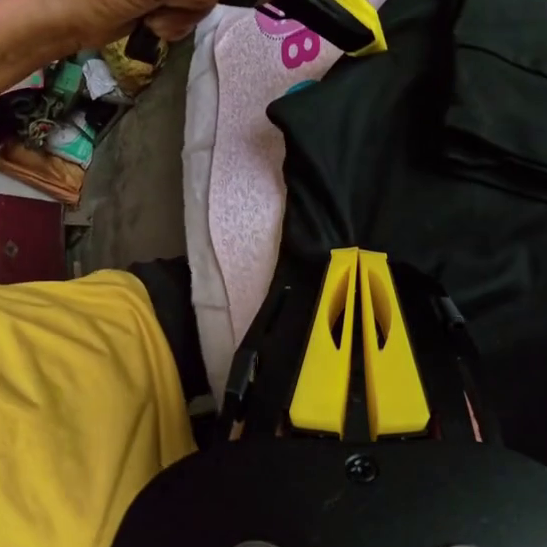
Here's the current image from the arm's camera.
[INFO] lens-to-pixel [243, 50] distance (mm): 239
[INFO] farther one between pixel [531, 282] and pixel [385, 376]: pixel [531, 282]
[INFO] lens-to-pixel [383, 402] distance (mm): 60
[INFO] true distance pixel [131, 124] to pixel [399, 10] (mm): 2407
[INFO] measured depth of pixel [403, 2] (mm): 133
